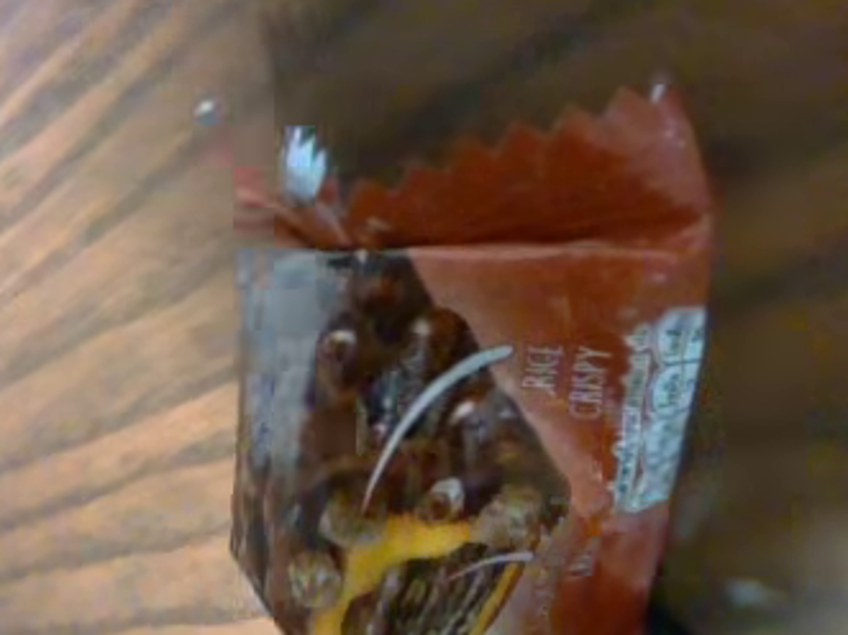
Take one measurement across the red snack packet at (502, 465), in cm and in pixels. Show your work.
True size ≈ 4.1 cm
Opposite edges: (240, 461), (676, 468)
Apparent size = √((676 - 240)² + (468 - 461)²) = 436 px
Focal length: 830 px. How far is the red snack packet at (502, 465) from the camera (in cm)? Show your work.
Depth = focal length × true size / apparent size = 830 × 4.1 / 436 = 7.8 cm
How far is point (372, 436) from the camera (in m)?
0.074
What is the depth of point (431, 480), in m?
0.073
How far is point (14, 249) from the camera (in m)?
0.115
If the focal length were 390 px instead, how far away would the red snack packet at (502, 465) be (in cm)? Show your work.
Depth = focal length × true size / apparent size = 390 × 4.1 / 436 = 3.7 cm
